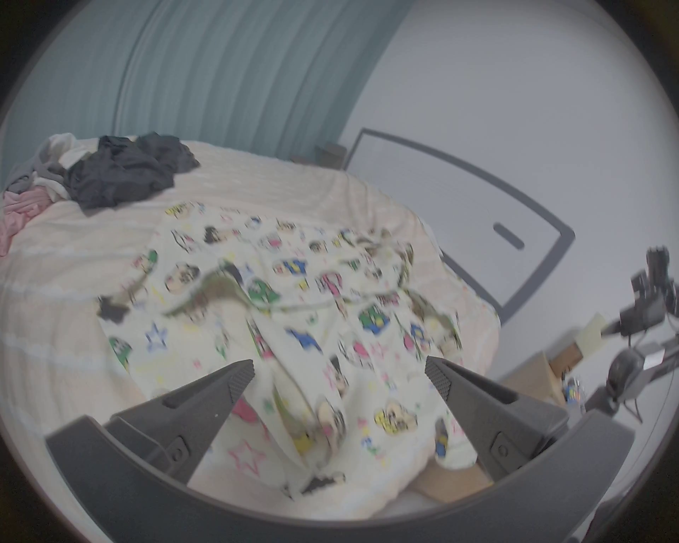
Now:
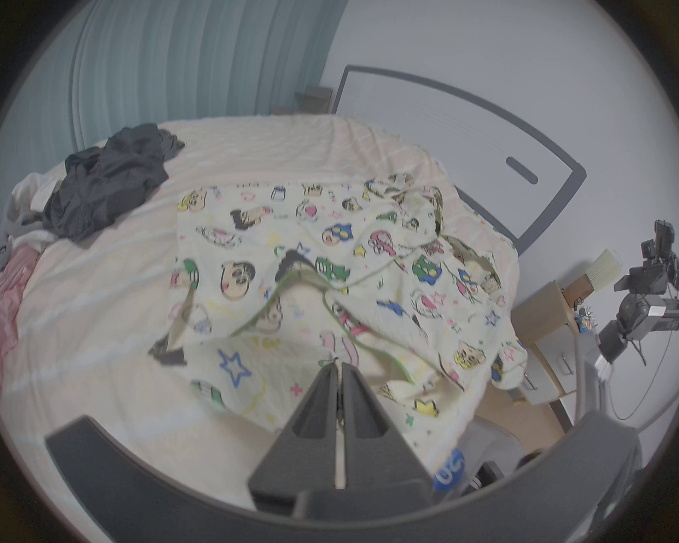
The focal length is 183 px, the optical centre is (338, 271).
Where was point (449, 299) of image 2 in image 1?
[391, 352]
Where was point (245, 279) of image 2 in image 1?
[188, 279]
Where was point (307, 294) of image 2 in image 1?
[235, 308]
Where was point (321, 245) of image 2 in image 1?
[267, 271]
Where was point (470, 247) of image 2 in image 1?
[429, 303]
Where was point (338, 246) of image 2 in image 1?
[287, 277]
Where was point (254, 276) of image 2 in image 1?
[195, 279]
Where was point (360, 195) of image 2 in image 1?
[330, 240]
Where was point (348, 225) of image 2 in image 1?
[304, 262]
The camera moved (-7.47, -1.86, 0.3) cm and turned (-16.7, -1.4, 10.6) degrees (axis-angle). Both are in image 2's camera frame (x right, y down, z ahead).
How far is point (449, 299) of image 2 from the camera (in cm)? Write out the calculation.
Match in image 1: (391, 352)
Lens distortion: too large to triangulate
Depth ≈ 24.0 cm
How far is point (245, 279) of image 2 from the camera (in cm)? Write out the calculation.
Match in image 1: (188, 279)
Lens distortion: too large to triangulate
Depth ≈ 17.9 cm
